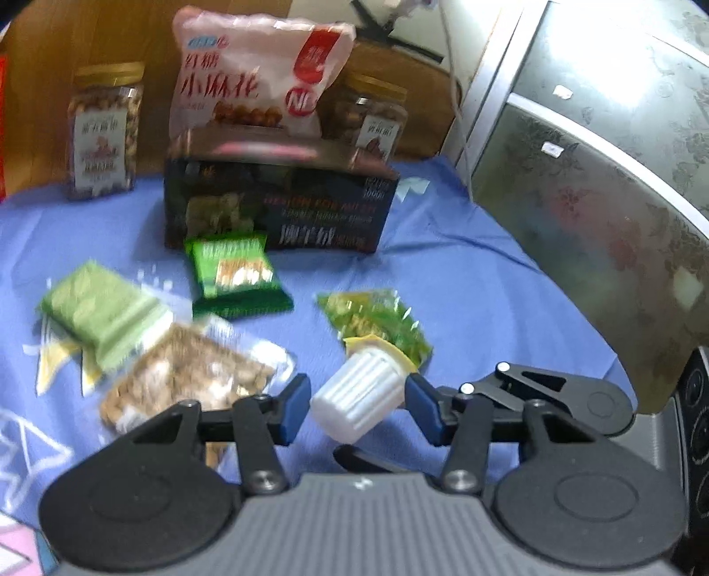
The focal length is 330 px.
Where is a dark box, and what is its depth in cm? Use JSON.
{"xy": [279, 204], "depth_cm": 25.8}
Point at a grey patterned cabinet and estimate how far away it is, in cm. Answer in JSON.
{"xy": [598, 177], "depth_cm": 42.4}
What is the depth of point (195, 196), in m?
0.225
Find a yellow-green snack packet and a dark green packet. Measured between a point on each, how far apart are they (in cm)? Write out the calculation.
Yellow-green snack packet: at (377, 321), depth ~ 24.6 cm
Dark green packet: at (237, 275), depth ~ 21.7 cm
Offset across the image ~ 10.3 cm
Depth offset = 24.6 - 21.7 = 2.9 cm
Straight-line distance = sqrt(offset across the image**2 + depth offset**2) = sqrt(10.3**2 + 2.9**2) = 10.7 cm
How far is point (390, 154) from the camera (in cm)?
45.8
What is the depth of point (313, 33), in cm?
31.2
